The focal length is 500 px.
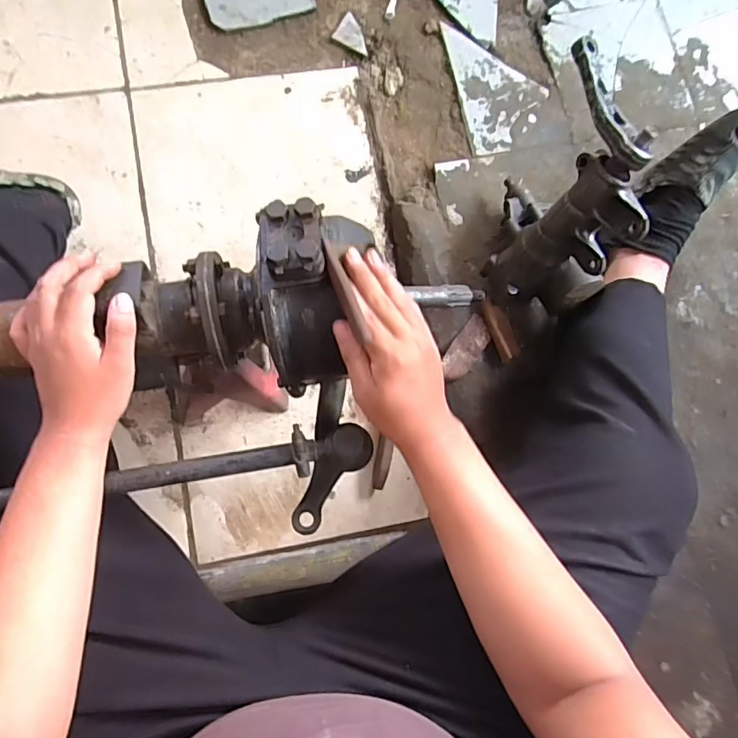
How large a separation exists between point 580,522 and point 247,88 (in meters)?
0.847

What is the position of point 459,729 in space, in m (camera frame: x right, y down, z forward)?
(0.076, 0.302, 0.420)

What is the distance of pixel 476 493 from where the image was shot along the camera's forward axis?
432 mm

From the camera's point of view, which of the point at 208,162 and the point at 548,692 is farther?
the point at 208,162

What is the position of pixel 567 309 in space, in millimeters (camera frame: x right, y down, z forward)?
(295, -88, 747)

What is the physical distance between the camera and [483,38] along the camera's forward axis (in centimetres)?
90.1

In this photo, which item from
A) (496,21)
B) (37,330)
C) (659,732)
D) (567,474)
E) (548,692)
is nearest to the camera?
(659,732)

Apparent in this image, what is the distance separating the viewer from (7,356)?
48.2cm

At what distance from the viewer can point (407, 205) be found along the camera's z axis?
839mm

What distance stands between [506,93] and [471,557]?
0.815 m

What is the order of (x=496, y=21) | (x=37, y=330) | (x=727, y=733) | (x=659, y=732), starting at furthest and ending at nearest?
(x=496, y=21) > (x=727, y=733) > (x=37, y=330) > (x=659, y=732)

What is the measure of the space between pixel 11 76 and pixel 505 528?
1027 millimetres

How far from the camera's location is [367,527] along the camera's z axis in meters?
0.799

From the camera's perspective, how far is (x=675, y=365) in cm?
85.7

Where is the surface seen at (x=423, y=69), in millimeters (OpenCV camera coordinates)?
(98, -536, 900)

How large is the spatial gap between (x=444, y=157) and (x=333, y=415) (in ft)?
1.814

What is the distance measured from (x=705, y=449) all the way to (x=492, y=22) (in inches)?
32.78

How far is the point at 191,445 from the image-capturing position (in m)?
0.790

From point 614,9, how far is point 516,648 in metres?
1.085

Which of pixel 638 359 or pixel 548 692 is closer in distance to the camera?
pixel 548 692

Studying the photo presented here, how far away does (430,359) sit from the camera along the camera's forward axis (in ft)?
1.480

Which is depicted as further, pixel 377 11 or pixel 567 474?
pixel 377 11

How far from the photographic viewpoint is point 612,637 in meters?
0.405
